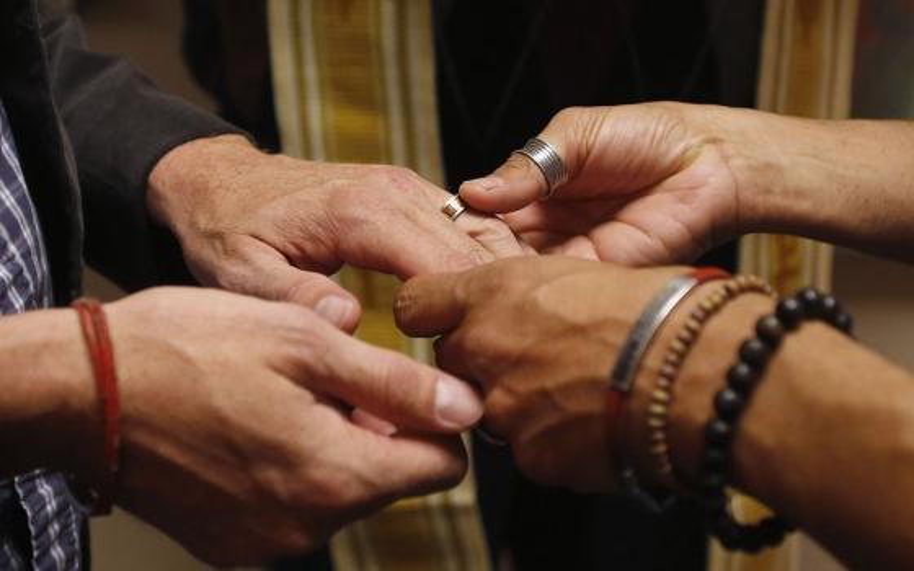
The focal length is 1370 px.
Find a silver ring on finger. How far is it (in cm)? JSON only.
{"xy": [545, 163], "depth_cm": 53.8}
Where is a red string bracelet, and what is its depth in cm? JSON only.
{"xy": [105, 392], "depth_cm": 40.1}
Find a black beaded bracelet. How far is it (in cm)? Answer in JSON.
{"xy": [735, 411], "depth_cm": 39.2}
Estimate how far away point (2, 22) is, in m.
0.488
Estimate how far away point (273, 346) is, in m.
0.423
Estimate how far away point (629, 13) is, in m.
0.678
